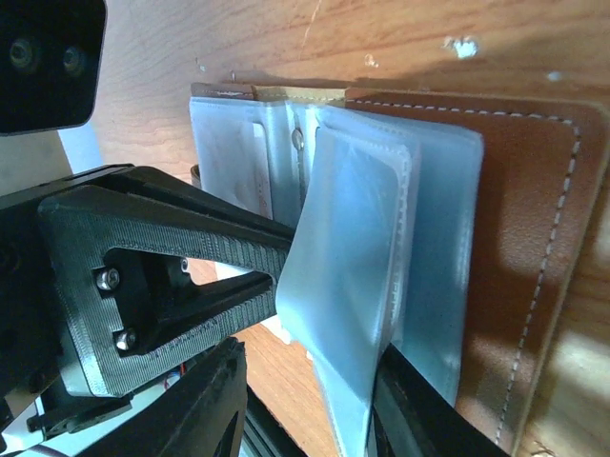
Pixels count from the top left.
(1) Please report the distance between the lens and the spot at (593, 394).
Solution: 7.0cm
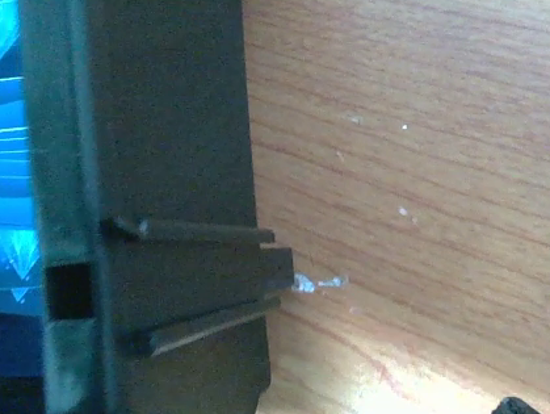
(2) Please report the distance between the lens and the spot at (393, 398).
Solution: 12.3cm
